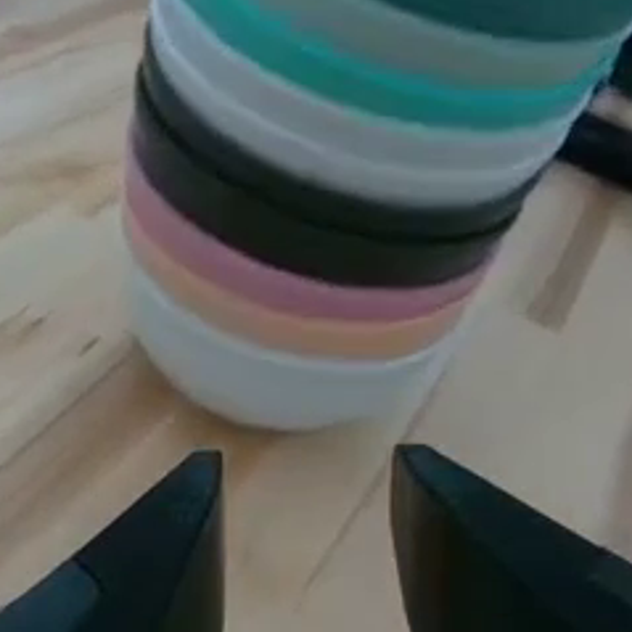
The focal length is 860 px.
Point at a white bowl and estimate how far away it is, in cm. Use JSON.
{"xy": [390, 159], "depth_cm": 24.5}
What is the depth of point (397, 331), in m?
0.302
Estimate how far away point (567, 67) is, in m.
0.233
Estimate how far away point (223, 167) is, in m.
0.266
